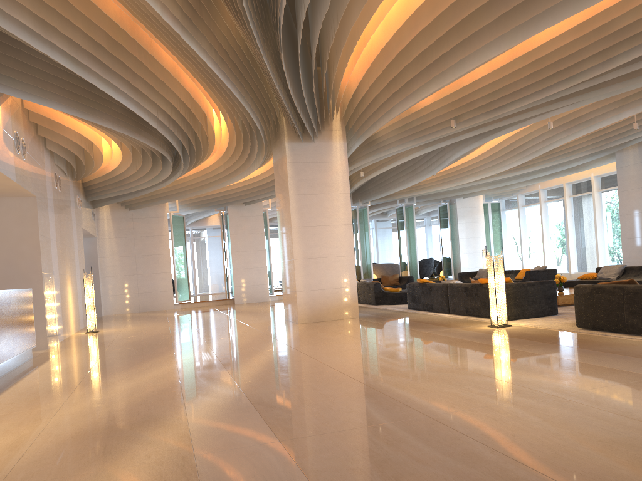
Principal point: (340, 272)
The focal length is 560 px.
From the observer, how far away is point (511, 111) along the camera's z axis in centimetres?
973

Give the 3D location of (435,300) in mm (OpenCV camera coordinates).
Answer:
(1853, 541, 10829)

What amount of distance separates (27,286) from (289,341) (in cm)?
471

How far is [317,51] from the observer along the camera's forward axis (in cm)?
1016

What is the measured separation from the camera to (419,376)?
499cm

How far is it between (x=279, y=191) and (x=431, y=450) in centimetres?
911

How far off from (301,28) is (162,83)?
317 cm

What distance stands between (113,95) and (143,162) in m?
6.63

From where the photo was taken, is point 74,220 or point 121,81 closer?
point 121,81

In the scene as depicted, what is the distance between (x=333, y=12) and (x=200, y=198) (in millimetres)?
13989

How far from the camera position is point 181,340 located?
30.6 feet

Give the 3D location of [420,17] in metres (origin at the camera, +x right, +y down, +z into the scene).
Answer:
(0.97, -3.10, 6.75)

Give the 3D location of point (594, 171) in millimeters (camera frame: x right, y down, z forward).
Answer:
(8553, -3395, 18737)

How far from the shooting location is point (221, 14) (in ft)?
20.3

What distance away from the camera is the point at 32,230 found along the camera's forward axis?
30.8 ft

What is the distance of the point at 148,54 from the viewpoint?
736 cm

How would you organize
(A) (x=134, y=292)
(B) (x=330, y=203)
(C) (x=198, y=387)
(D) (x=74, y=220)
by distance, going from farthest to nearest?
(A) (x=134, y=292)
(D) (x=74, y=220)
(B) (x=330, y=203)
(C) (x=198, y=387)

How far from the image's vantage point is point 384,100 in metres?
9.00

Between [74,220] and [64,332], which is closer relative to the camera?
[64,332]

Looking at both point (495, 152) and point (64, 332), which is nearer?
point (64, 332)

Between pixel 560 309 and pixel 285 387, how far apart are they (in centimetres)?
660

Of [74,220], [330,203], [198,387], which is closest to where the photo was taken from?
[198,387]

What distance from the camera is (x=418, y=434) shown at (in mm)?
3290
